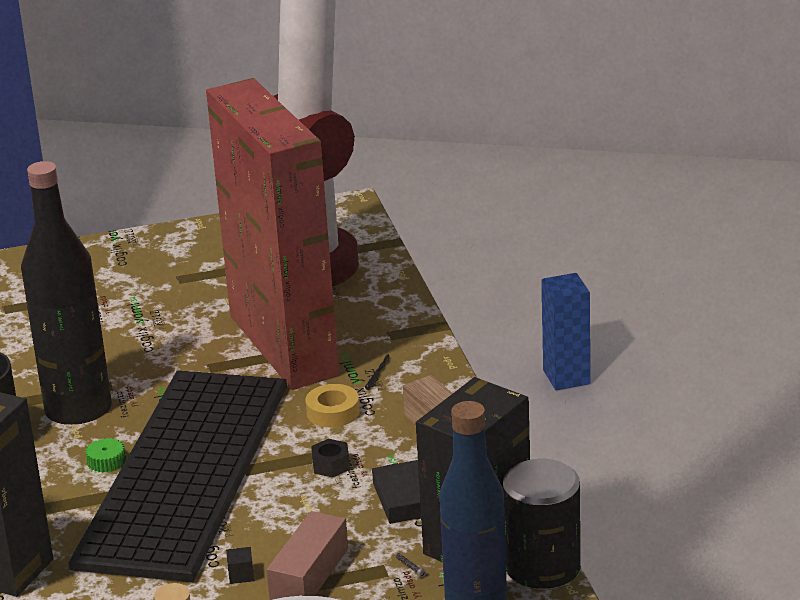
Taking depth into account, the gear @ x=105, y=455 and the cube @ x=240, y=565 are 0.26 meters apart.
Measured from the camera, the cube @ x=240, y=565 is 2.11 meters away.
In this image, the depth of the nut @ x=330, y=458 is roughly 2.27 meters.
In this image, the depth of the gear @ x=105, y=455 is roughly 2.30 meters.
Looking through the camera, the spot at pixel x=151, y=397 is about 2.42 meters away.
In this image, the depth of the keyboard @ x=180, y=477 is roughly 2.26 meters.
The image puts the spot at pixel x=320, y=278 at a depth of 2.37 meters.
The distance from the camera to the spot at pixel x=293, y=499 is 2.24 meters.
